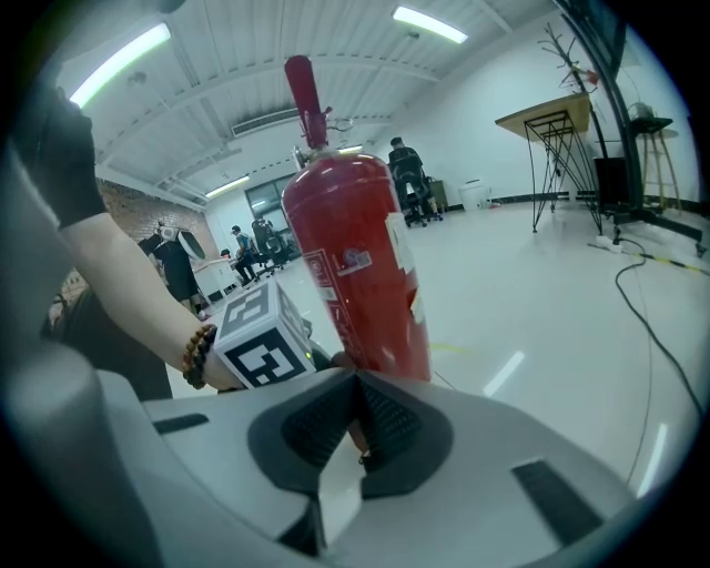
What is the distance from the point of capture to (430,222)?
101.78 inches

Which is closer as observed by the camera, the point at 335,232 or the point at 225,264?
the point at 335,232

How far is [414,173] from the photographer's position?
2102 mm

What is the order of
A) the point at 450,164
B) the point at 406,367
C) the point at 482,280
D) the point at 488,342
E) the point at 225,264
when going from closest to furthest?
the point at 406,367, the point at 488,342, the point at 482,280, the point at 450,164, the point at 225,264

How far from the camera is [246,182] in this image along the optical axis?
4015 millimetres

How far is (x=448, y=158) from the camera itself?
2.77 m

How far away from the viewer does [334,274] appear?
154mm

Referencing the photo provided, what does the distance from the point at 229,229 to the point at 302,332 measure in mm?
5491

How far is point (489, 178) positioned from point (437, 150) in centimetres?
133.4

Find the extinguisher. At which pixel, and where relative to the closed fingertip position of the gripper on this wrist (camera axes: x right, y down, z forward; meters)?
(355,277), offset (0.008, -0.056, 0.044)

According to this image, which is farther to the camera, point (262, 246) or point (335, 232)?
point (262, 246)

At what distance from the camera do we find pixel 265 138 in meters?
2.58

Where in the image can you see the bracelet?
[198,355]

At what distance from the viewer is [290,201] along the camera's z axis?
14.6 cm

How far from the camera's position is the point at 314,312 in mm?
820

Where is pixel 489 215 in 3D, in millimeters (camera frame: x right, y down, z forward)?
(1712, -826, 1687)

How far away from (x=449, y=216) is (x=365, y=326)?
3.11 metres

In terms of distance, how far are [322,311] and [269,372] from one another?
68.9 cm

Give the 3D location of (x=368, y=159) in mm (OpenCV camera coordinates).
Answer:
(14, -112, 133)
